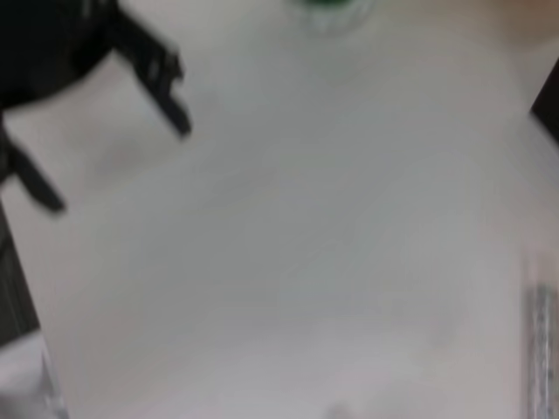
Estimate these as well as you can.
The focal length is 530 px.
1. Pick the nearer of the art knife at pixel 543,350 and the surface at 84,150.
The art knife at pixel 543,350.
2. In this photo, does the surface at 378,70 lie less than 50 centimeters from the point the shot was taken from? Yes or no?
Yes.
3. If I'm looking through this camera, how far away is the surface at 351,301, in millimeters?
280 millimeters.
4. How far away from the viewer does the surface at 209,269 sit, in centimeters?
29.5 centimeters.
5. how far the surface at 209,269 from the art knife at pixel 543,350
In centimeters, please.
17.6 centimeters.
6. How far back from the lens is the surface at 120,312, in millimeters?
293 millimeters.
